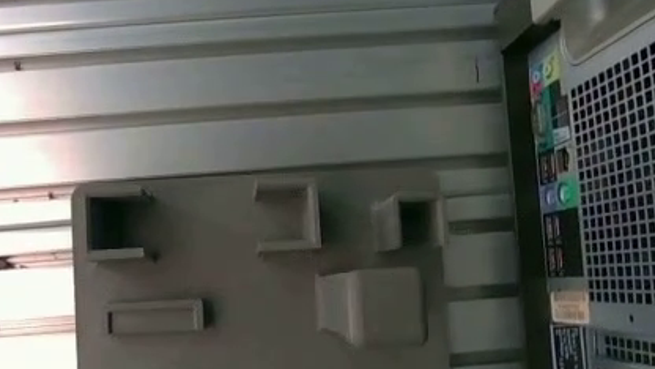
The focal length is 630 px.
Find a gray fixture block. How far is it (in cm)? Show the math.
Location: (372, 306)
Edges: (368, 270), (373, 346)
Apparent size = √((373 − 368)² + (346 − 270)²) = 76 px
Real size ≈ 2.8 cm
Depth = focal length × real size / apparent size = 630 × 2.8 / 76 = 23.2 cm
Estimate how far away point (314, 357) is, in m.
0.36
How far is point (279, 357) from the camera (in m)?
0.36
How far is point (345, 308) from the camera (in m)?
0.24
